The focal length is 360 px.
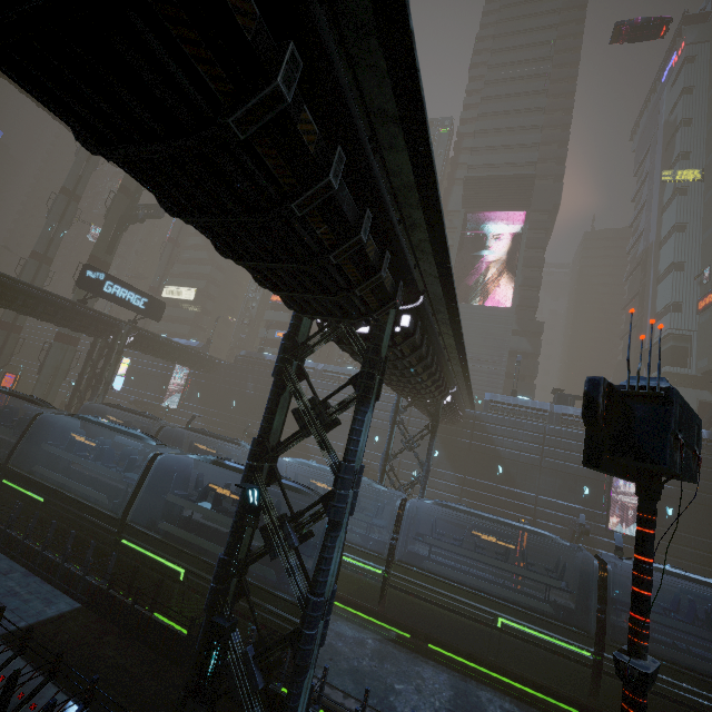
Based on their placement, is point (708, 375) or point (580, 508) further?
point (708, 375)

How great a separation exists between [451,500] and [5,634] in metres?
29.4

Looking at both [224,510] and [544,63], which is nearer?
[224,510]

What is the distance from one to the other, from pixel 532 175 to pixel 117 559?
5614 cm

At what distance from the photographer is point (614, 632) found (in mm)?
15227

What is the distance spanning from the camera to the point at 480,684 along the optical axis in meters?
14.4

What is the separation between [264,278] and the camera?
25.3ft

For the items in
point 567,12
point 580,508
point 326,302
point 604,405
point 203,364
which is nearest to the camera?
point 604,405

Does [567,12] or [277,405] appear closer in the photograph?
[277,405]

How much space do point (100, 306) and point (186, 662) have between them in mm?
87643

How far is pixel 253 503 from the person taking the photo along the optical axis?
8.94 metres

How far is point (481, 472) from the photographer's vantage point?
32188 millimetres

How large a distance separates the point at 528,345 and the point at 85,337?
65.3m

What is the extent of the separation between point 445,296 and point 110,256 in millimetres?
43662

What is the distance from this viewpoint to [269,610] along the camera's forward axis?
11070mm

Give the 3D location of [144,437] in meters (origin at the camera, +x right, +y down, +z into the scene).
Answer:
(-9.53, 3.68, 16.02)

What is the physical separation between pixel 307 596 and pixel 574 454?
29550 millimetres

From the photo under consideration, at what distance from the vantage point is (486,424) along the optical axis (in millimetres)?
32938

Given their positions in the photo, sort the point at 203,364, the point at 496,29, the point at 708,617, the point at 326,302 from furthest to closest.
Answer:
the point at 496,29 → the point at 203,364 → the point at 708,617 → the point at 326,302

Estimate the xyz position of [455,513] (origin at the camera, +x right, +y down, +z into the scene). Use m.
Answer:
(8.88, 14.05, 31.77)

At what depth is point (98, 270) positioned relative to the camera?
28109 mm

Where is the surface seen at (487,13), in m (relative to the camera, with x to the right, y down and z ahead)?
(24.26, -62.94, 65.50)

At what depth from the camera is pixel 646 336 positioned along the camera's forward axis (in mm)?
53844
